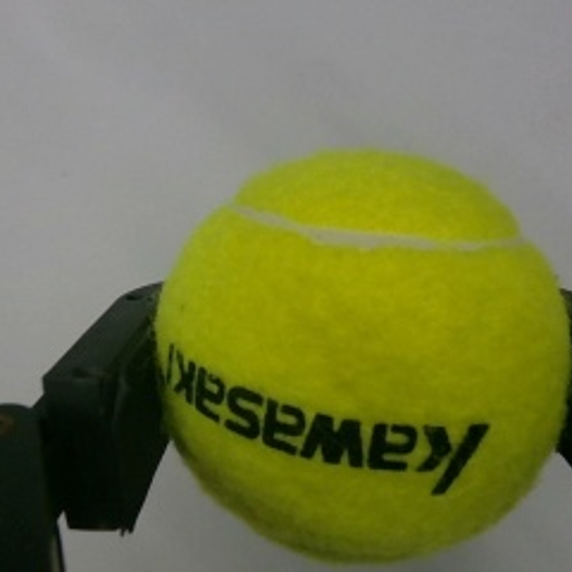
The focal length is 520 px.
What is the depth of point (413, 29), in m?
0.21
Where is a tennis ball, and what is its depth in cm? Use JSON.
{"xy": [361, 327], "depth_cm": 6.3}
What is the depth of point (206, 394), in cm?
7.0
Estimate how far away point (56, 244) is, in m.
0.18
